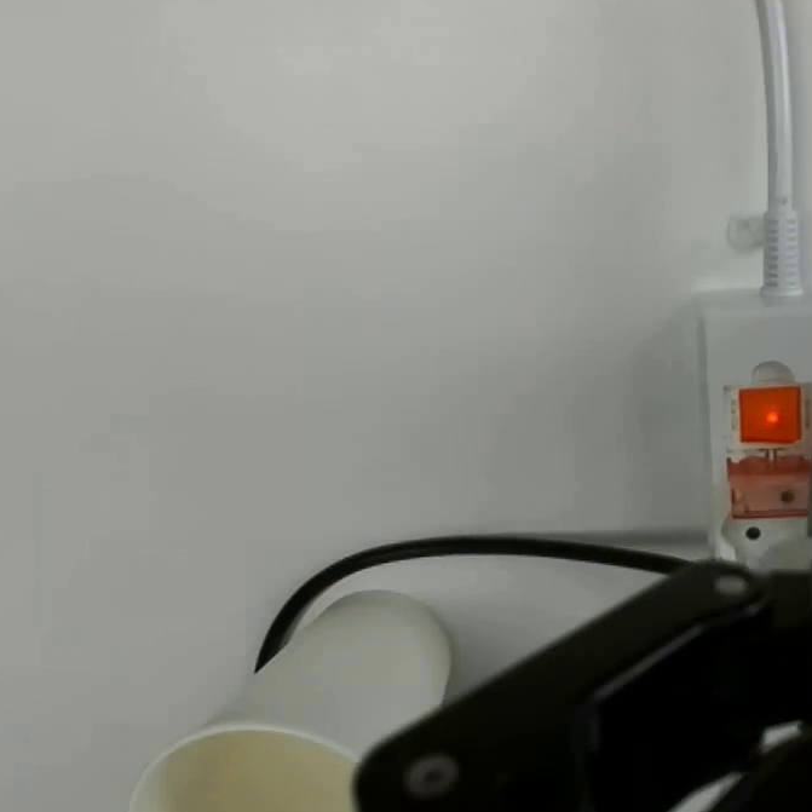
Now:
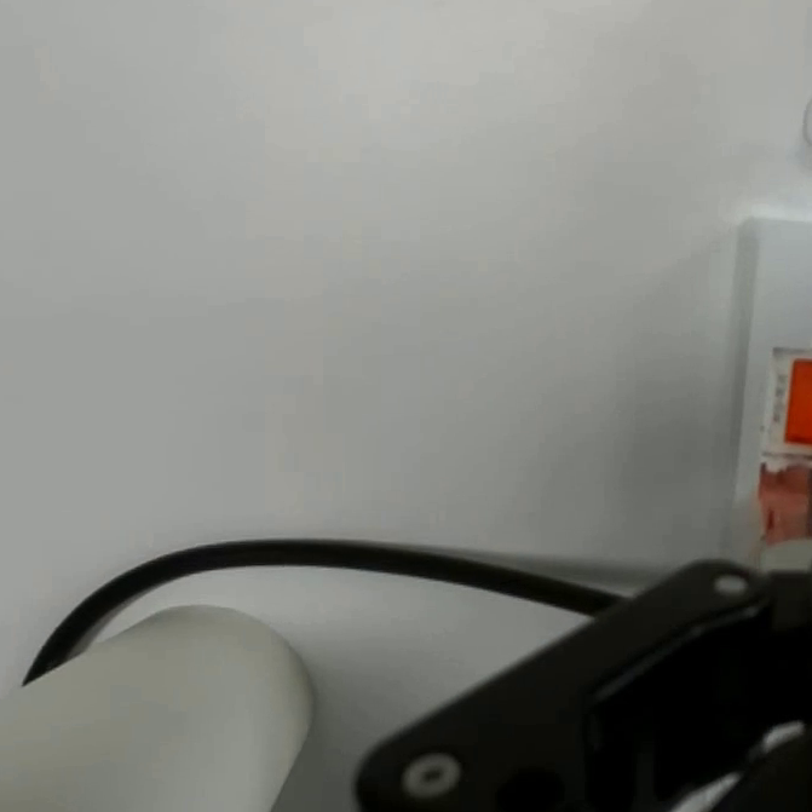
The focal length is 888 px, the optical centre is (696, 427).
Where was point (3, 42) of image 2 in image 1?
[200, 243]
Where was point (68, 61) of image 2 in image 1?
[243, 248]
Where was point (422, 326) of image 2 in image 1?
[494, 389]
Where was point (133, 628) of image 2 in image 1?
[326, 612]
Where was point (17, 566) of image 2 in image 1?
[245, 579]
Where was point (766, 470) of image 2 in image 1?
[731, 461]
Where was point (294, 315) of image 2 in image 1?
[408, 392]
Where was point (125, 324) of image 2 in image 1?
[298, 412]
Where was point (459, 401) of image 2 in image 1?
[524, 435]
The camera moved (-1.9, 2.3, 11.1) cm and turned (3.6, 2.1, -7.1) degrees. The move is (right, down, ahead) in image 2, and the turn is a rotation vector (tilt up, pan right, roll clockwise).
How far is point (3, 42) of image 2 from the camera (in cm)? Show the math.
Same point in image 1: (200, 243)
Lens distortion: small
Corrected for the turn = (200, 243) rotated by (-3.6, -2.1, 7.1) degrees = (187, 235)
Parallax in y = 235 − 42 = 193 px
Pixels from centre = 235 − 427 = -192 px
Depth = (focal length × move down − pixels from centre × move ahead) / parallax = (888 × 2.3 − (-192) × 11.1) / 193 = (2042.4 − (-2131.2)) / 193 = 4173.6 / 193 = 21.6 cm
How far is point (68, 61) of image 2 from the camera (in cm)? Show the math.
Same point in image 1: (243, 248)
Lens distortion: small
Corrected for the turn = (243, 248) rotated by (-3.6, -2.1, 7.1) degrees = (230, 246)
Parallax in y = 246 − 61 = 185 px
Pixels from centre = 246 − 427 = -181 px
Depth = (focal length × move down − pixels from centre × move ahead) / parallax = (888 × 2.3 − (-181) × 11.1) / 185 = (2042.4 − (-2009.1)) / 185 = 4051.5 / 185 = 21.9 cm
